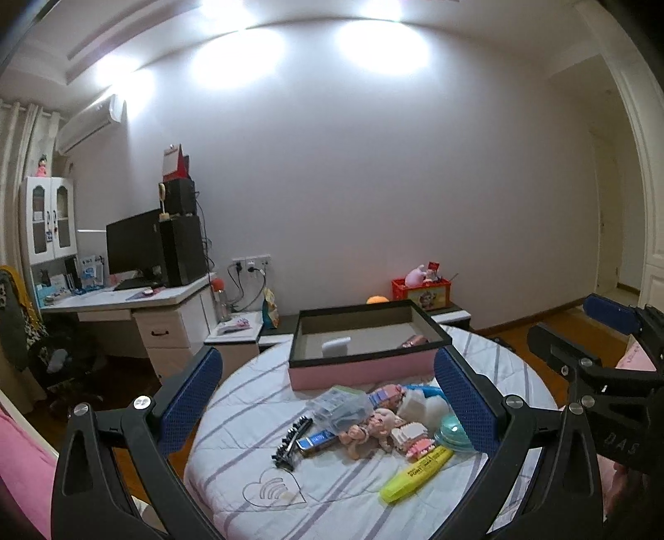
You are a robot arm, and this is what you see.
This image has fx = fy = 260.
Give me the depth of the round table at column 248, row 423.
About 30.9cm
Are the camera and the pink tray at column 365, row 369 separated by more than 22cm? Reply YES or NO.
YES
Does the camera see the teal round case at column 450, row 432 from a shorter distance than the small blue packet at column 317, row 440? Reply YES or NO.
YES
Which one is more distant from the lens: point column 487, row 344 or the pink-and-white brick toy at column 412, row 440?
Point column 487, row 344
